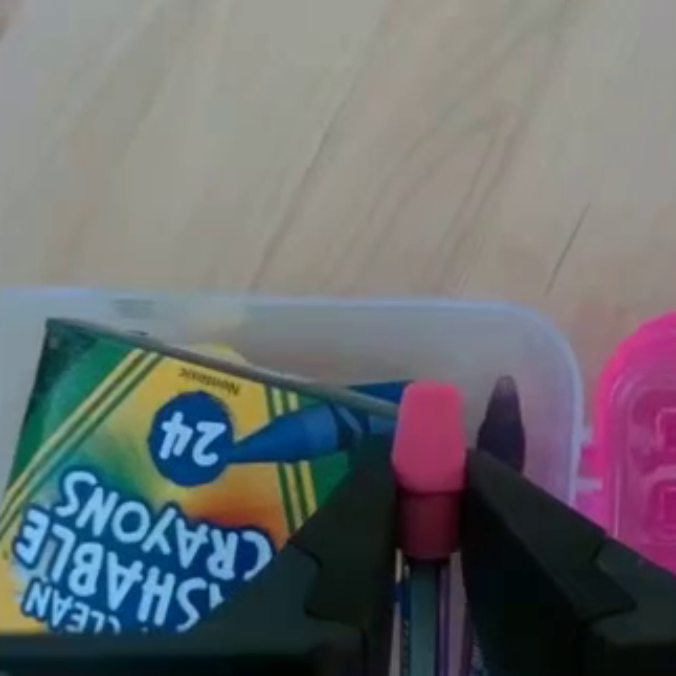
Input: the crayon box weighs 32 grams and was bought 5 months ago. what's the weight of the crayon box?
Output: the crayon box weighs 32 grams.
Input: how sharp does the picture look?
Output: it's a bit soft and blurry, with not much fine detail.
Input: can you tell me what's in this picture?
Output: a dark gripper is at a pink eraser cap on a pencil in a clear plastic container that also holds a box of washable crayons, all on a pale wood-look surface.
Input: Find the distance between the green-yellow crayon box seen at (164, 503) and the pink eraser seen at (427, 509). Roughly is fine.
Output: 5 centimetres
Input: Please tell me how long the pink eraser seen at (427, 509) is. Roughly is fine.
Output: 3 centimetres
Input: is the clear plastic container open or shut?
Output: it's open, so you can see what's inside.
